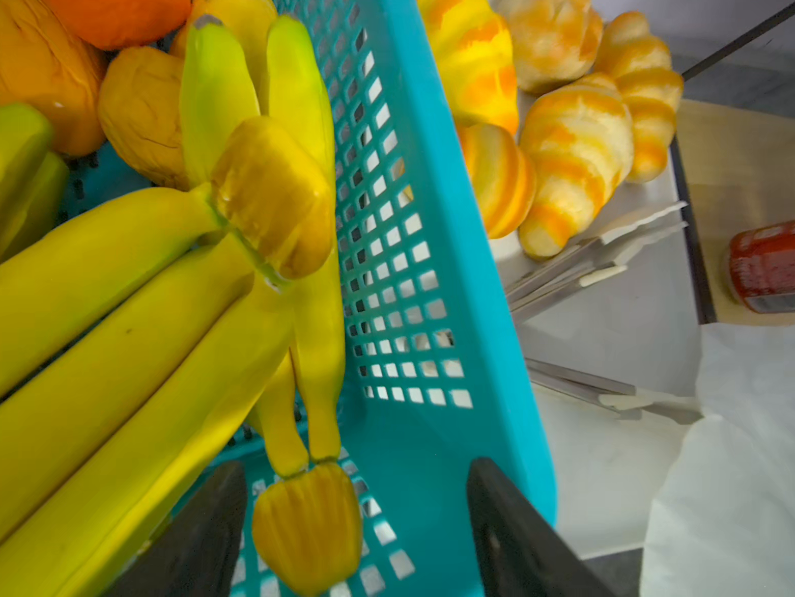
How far do you have to raise or lower the gripper, in its own frame, to point straight at the orange fruit at (109, 11)?
1. down: 12.1 cm
2. up: 12.1 cm
2.
How far do you have to raise or lower the gripper, in its own frame, to point straight at the teal basket at (416, 281)?
1. up: 2.9 cm
2. down: 2.9 cm
1.
For alignment with the orange fruit at (109, 11), would you move the gripper left or right?
1. left
2. right
1.
Relative to the TCP, is the teal basket at (416, 281) off to the right?
1. No
2. Yes
2.
